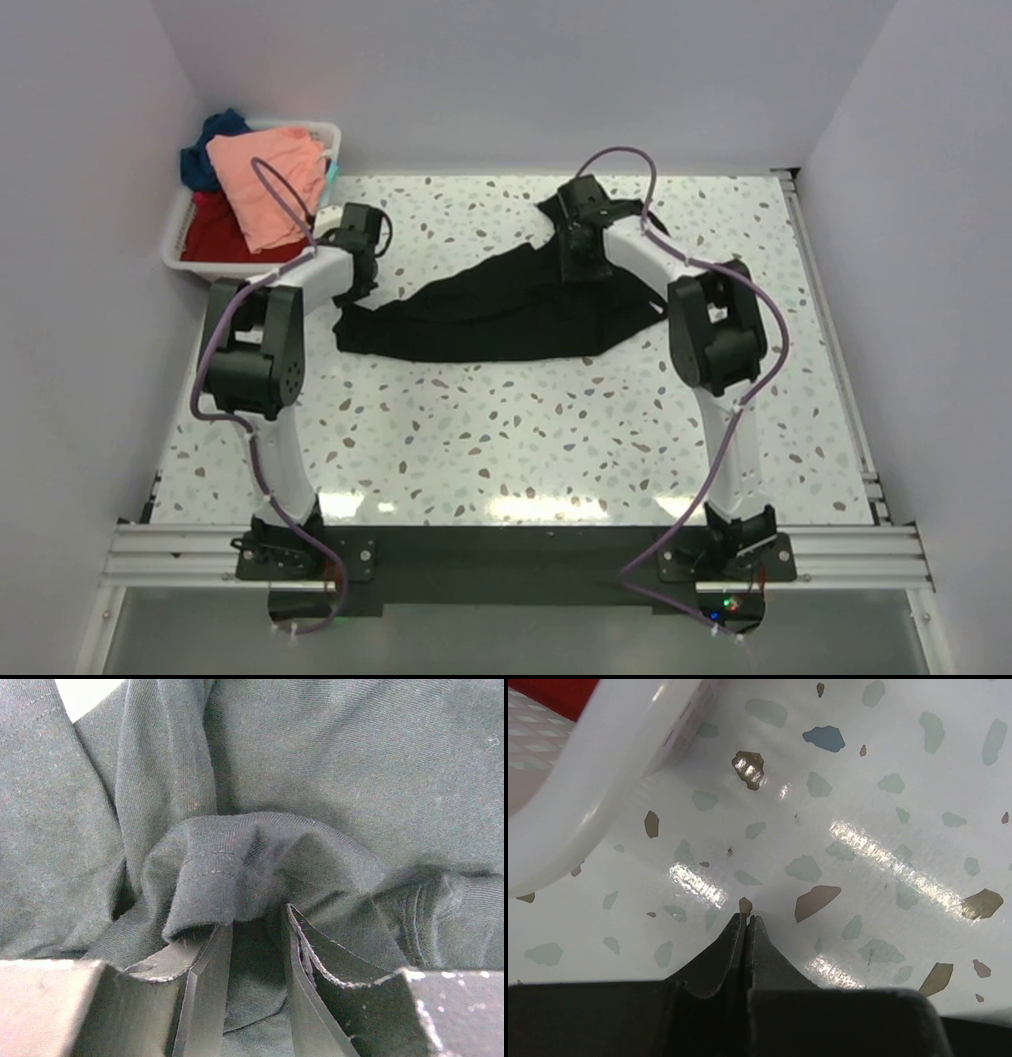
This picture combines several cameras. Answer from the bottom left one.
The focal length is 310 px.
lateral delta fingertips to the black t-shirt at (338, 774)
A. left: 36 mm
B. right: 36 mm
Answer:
B. right: 36 mm
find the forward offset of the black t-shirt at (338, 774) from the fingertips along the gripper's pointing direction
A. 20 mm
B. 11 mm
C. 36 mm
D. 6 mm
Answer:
C. 36 mm
